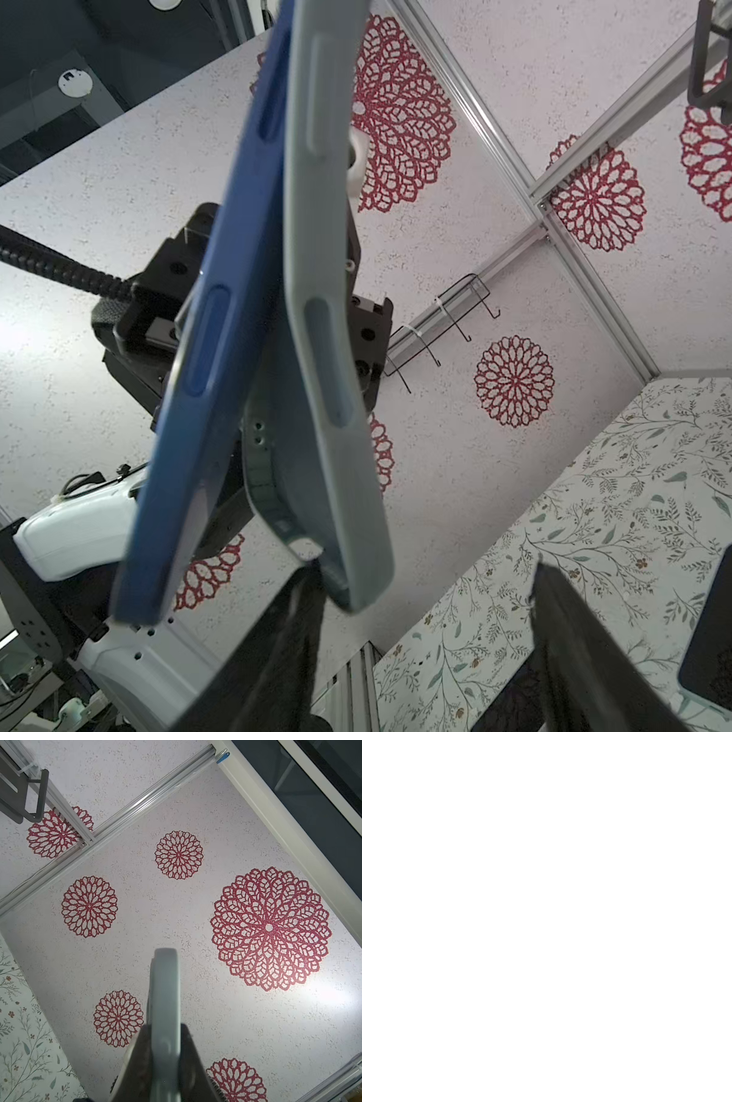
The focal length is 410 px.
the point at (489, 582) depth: 0.616 m
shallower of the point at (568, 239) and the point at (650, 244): the point at (650, 244)
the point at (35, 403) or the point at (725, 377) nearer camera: the point at (725, 377)
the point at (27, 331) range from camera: 0.735 m
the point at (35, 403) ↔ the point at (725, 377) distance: 1.095 m
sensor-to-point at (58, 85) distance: 2.300 m
